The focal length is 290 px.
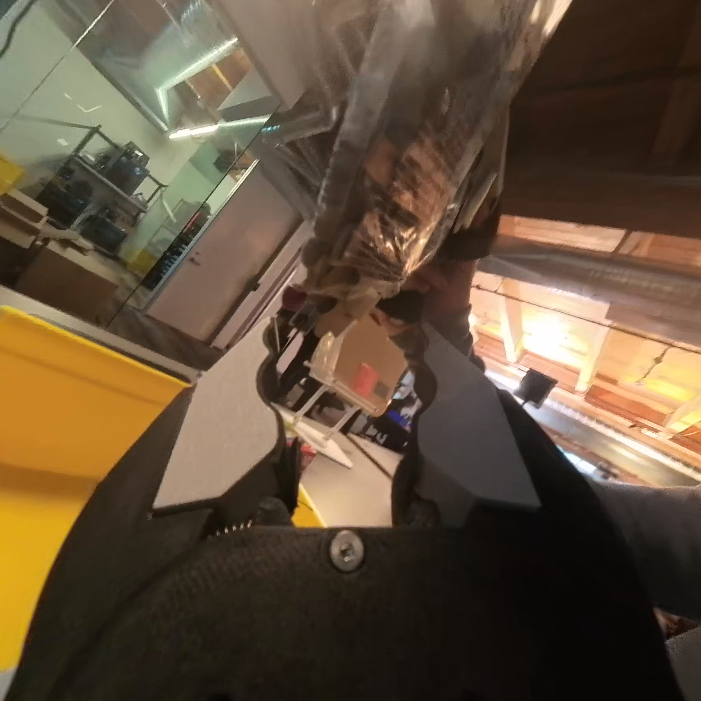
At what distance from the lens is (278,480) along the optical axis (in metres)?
0.071

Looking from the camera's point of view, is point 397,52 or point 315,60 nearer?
point 397,52

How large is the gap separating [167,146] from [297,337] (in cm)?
336.3

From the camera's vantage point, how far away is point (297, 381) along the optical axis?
283.3 cm

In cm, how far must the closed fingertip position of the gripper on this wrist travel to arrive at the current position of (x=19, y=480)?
26.3

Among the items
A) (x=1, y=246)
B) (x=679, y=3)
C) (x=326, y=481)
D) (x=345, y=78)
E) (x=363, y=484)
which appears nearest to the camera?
(x=326, y=481)

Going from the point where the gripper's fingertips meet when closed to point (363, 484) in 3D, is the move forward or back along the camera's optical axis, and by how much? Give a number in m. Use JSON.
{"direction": "forward", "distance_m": 0.607}

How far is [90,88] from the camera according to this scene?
3.493 metres

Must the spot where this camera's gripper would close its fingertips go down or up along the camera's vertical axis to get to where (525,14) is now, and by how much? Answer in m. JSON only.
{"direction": "up", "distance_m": 0.109}

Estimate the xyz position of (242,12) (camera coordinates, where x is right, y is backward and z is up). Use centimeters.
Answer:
(-76.1, -207.5, 238.7)

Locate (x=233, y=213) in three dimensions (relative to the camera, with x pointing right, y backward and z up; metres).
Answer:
(-1.534, -3.868, 1.803)

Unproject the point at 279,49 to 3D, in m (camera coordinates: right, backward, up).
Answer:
(-0.555, -2.299, 2.356)

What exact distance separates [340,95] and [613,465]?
21.320 ft

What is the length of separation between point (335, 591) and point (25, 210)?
3.357 metres

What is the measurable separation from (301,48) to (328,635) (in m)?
3.388

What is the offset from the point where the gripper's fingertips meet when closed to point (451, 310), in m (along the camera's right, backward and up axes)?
(0.087, -0.102, 0.019)

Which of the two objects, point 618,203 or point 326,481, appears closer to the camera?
point 326,481

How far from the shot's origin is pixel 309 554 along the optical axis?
0.049 meters

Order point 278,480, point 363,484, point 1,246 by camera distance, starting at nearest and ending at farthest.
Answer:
1. point 278,480
2. point 363,484
3. point 1,246

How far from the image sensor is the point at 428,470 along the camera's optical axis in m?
0.070

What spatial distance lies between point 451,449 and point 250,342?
3.11 inches

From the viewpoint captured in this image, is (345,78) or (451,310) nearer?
(451,310)

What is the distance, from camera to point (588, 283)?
240.1cm

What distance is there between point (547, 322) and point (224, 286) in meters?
4.966

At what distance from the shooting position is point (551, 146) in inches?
94.33

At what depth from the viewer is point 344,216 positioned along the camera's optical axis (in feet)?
0.327

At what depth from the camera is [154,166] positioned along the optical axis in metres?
4.022
